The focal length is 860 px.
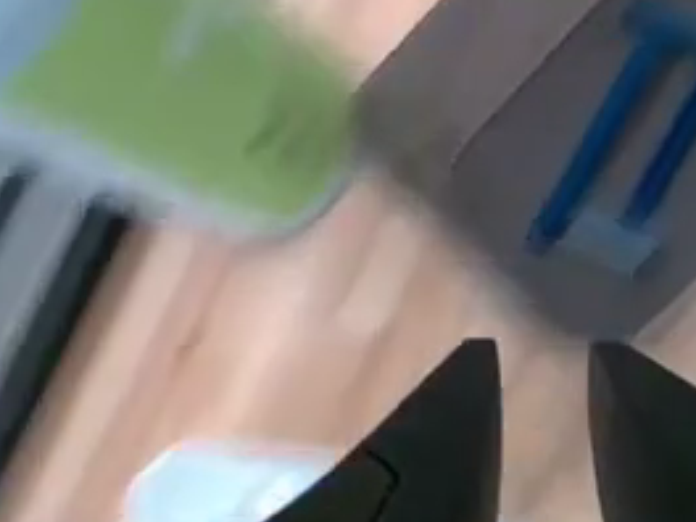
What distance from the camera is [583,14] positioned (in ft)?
1.219

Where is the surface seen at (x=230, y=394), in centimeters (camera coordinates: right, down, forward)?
(-5.4, 6.2, 41.6)

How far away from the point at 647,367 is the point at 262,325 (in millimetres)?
334

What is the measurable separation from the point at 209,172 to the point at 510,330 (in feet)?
0.460

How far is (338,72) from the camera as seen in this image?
1.315ft

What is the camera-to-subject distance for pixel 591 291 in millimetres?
349

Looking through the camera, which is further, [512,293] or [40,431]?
[40,431]

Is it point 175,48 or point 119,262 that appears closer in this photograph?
point 175,48

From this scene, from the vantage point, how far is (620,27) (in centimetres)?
36.5

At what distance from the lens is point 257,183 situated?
36.3 cm

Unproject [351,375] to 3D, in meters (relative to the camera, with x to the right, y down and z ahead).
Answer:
(0.003, 0.051, 0.391)

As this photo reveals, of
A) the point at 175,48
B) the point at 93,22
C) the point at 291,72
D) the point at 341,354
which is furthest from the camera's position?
the point at 341,354

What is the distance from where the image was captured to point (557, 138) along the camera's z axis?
36.8 centimetres

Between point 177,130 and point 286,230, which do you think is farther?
point 286,230

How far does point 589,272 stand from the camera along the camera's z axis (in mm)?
351

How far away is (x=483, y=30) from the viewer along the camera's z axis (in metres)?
0.338

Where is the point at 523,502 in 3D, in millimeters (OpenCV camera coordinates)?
(72, 99, 345)

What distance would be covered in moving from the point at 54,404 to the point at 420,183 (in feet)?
0.751

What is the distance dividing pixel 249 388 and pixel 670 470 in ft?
1.152

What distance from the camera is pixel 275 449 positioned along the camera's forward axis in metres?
0.400

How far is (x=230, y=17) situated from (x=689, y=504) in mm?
276

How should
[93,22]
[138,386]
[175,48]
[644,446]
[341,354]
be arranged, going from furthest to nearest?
[138,386] > [341,354] > [175,48] > [93,22] > [644,446]

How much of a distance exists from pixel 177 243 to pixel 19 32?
20.9cm
